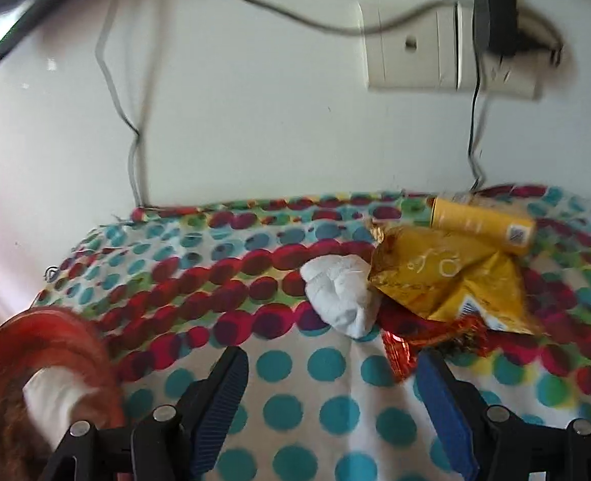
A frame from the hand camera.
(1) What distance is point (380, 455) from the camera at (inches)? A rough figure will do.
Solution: Depth: 5in.
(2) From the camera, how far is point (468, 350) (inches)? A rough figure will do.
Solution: Depth: 7in.
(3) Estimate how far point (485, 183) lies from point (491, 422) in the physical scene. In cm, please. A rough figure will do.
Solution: Approximately 31cm.
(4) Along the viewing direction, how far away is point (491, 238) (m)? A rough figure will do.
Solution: It's 0.21m away.
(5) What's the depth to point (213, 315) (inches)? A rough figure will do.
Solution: Estimated at 9in.
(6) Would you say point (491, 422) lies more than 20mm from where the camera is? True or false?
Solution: true
